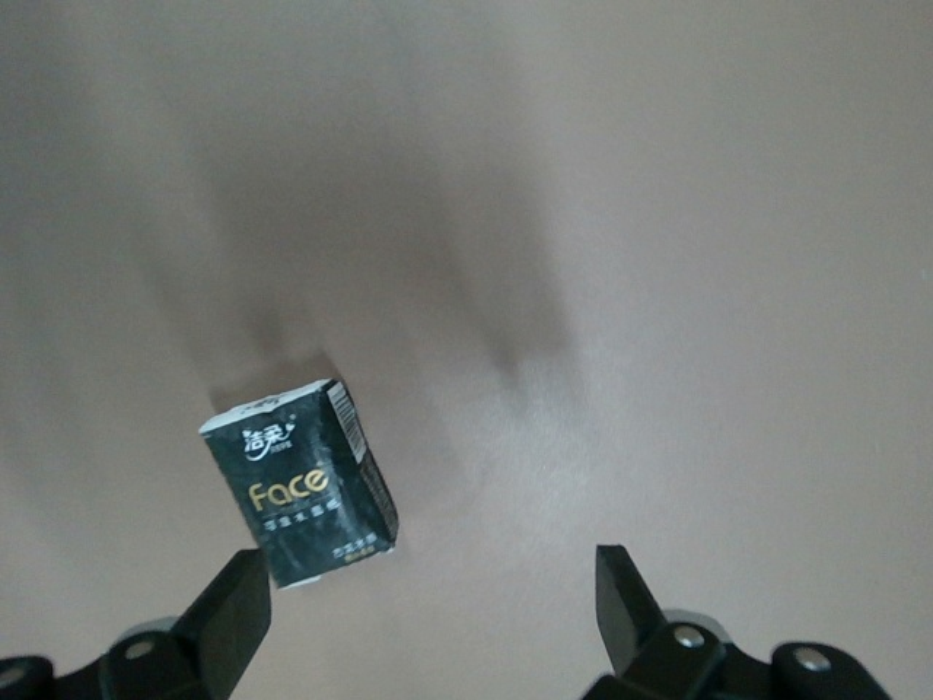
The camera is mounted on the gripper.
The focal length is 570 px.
Depth aside, aligning with the black printed packet located at 293,455 needs a move of 5.5cm left and 1.6cm up.
The approach-axis offset between the TCP and the black printed packet located at 293,455 is 4.9cm.
